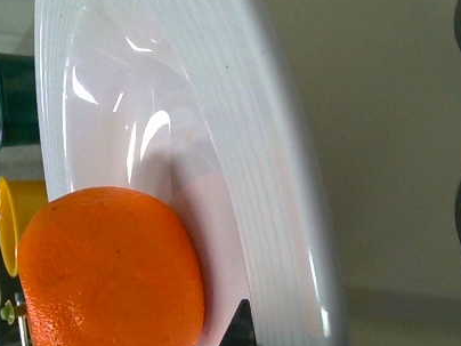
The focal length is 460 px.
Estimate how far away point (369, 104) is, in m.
0.138
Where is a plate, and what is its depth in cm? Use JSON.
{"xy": [247, 179], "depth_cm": 6.9}
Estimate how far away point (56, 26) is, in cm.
17.3
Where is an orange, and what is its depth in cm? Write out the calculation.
Pixel: (110, 292)
Edge pixels: (26, 307), (200, 275)
Span in the image = sqrt((200 - 26)^2 + (307 - 275)^2) = 177 px
Actual span: about 5.4 cm
Distance from the camera = focal length * actual span / span in the image = 460 * 5.4 / 177 = 14.0 cm
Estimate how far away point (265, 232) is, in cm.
6.8
